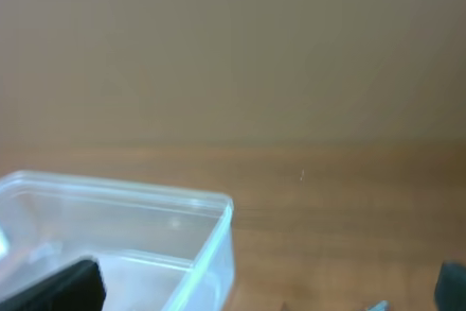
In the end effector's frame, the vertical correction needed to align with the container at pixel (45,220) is 183 mm down.
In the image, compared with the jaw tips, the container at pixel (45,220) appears higher.
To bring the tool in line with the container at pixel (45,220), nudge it left.
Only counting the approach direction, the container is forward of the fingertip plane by 275 mm.
